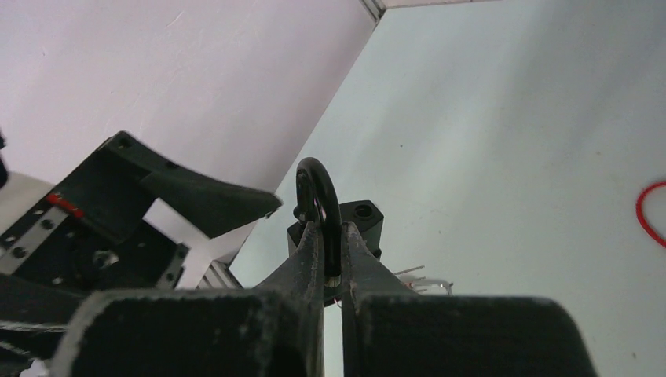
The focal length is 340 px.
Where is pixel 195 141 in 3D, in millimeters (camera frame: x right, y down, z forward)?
(-286, -98, 684)

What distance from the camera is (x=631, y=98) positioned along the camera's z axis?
0.405 m

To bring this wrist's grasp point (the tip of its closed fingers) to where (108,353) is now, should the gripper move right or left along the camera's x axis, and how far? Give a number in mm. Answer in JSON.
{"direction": "left", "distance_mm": 21}

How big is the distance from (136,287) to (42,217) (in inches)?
2.58

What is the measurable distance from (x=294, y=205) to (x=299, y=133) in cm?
21.3

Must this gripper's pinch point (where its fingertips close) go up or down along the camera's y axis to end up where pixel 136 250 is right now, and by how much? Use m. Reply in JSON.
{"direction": "down", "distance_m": 0.024}

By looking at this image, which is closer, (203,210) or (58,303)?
(58,303)

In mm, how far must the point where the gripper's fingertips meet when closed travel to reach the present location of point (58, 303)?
132

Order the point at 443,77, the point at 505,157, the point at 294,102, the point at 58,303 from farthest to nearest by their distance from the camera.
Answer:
the point at 294,102
the point at 443,77
the point at 505,157
the point at 58,303

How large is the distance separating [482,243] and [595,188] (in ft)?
0.463

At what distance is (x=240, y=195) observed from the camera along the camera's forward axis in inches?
9.07

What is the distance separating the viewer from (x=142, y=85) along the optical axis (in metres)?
0.594

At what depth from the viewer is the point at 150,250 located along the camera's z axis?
23.4 cm

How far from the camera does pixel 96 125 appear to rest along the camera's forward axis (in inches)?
22.48

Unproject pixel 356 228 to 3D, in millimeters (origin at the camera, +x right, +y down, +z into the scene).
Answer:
(8, 15, 131)

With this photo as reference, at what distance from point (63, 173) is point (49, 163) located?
25 millimetres

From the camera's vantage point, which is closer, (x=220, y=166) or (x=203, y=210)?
(x=203, y=210)

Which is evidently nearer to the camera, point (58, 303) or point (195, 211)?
point (58, 303)

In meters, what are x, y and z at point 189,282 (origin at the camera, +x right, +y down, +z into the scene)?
(-0.341, 0.216, 0.785)

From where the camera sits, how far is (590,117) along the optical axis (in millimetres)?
423

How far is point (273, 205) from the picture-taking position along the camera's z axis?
23.5 cm

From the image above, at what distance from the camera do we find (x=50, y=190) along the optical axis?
196 mm

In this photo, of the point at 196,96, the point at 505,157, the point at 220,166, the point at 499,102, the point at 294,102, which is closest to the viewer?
the point at 505,157

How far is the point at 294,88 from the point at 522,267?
595mm

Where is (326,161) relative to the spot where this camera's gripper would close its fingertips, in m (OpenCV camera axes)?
(-0.019, -0.076, 0.549)

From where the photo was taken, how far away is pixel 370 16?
2.768 feet

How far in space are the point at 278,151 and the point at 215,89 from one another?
0.204 metres
